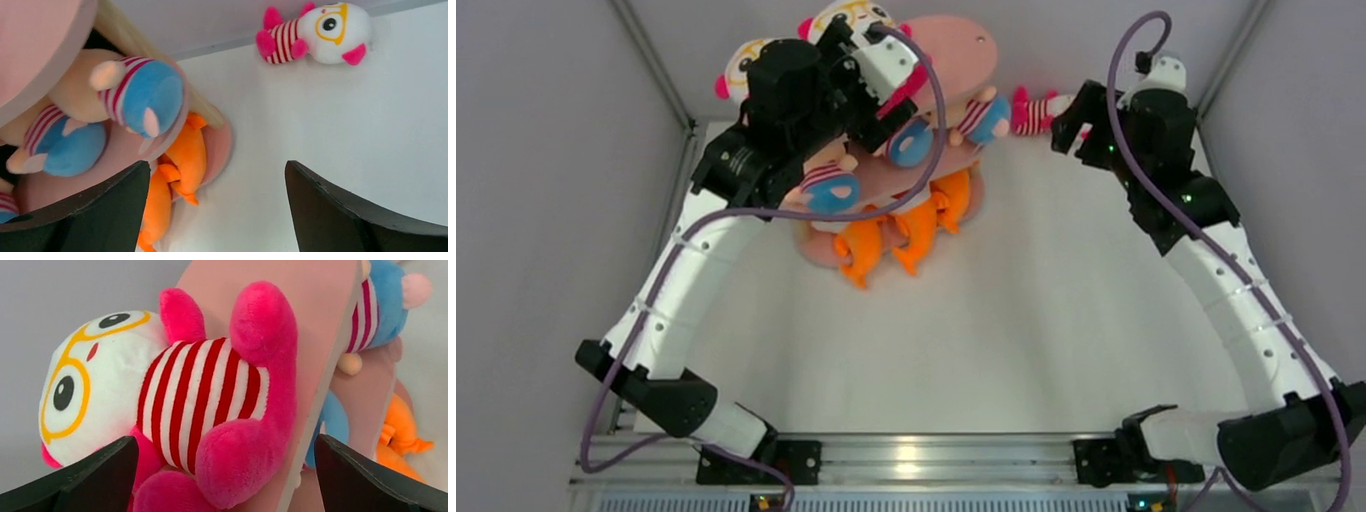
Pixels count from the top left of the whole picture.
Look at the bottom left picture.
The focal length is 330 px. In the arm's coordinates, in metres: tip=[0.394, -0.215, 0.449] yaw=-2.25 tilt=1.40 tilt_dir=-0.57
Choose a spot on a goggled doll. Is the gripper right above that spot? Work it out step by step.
Goggled doll: at (201, 409)
Spot straight below the gripper: (224, 443)
Offset right in the image ≈ -0.017 m
Offset up in the image ≈ 0.025 m
Image right, in the arm's axes = (cos(yaw), sin(yaw)) = (cos(-2.25), sin(-2.25)) = (-0.628, -0.778)
Image up, in the arm's axes = (-sin(yaw), cos(yaw)) = (0.778, -0.628)
Move = offset right * image right + offset up * image up = -0.017 * (-0.628, -0.778) + 0.025 * (0.778, -0.628) = (0.030, -0.002) m
Goal = tip + move = (0.394, -0.215) + (0.030, -0.002) = (0.424, -0.217) m
Length of the move = sqrt(0.030^2 + (-0.002)^2) = 0.030 m
Lined up (within 0.02 m)? 0.030 >= 0.02, so no
